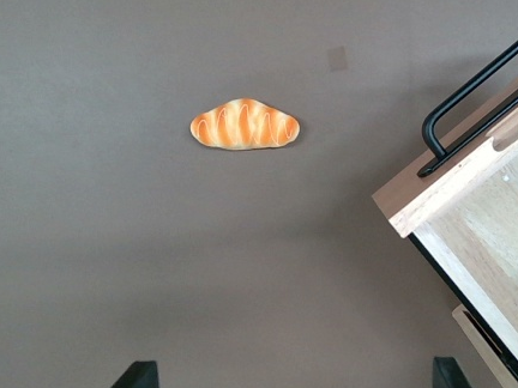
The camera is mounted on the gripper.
You're looking through the wrist camera. How would you move to aim straight at the roll at (245, 126)? (Unit: inches) Return JSON. Positive means right and up.
=> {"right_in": -3.4, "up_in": 2.7}
Is the roll at (245, 126) still farther away than 8.9 inches along the line the tool tip is pointing? Return JSON.
=> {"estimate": true}
